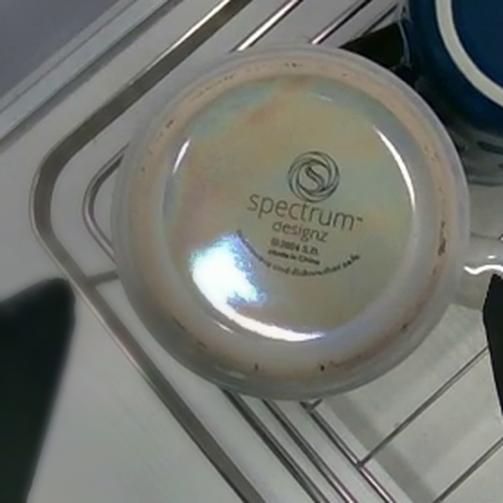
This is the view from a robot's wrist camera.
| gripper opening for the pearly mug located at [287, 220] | 84 mm. |
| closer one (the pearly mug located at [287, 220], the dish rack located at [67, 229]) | The pearly mug. |
